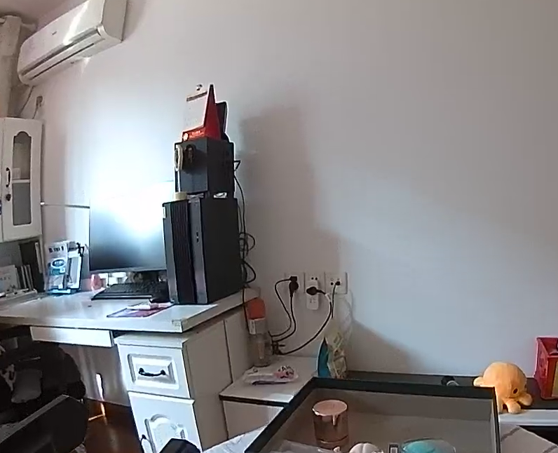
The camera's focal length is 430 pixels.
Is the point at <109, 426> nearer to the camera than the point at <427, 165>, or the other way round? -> point at <427, 165>
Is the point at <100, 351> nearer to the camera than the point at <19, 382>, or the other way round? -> point at <19, 382>
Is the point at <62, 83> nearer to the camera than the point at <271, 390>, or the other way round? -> point at <271, 390>
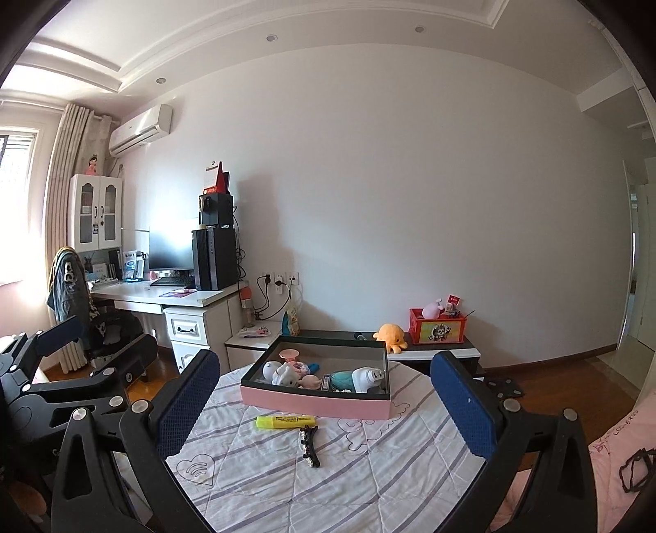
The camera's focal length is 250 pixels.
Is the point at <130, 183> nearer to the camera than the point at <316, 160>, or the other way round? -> point at <316, 160>
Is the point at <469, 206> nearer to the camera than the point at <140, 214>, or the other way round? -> point at <469, 206>
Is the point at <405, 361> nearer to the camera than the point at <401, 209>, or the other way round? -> point at <405, 361>
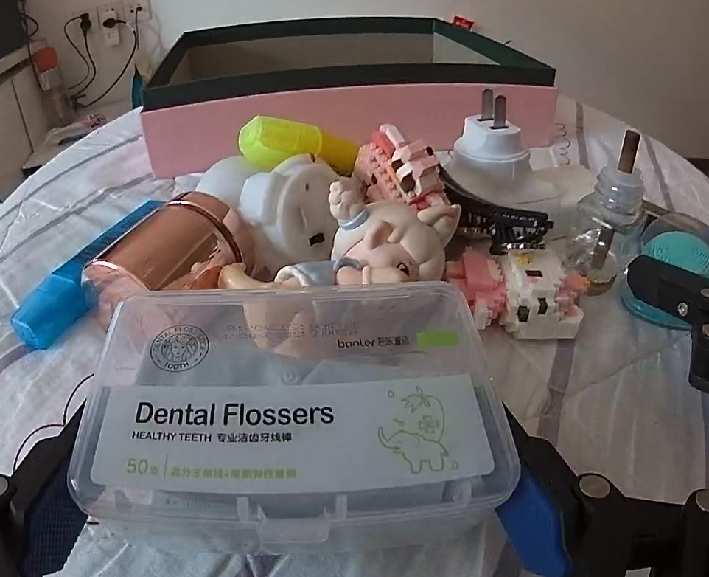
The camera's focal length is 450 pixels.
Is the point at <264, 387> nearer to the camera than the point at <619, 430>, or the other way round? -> point at <264, 387>
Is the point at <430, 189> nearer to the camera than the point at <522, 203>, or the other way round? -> point at <430, 189>
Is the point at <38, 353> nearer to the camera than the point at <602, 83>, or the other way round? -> point at <38, 353>
